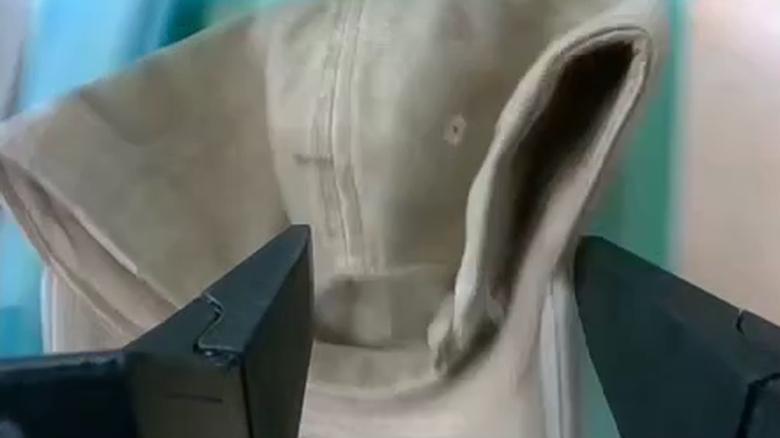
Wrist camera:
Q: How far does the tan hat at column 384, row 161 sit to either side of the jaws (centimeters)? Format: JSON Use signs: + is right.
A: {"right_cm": -1.9}
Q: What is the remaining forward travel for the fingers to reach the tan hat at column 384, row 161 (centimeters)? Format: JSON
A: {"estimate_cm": 3.0}
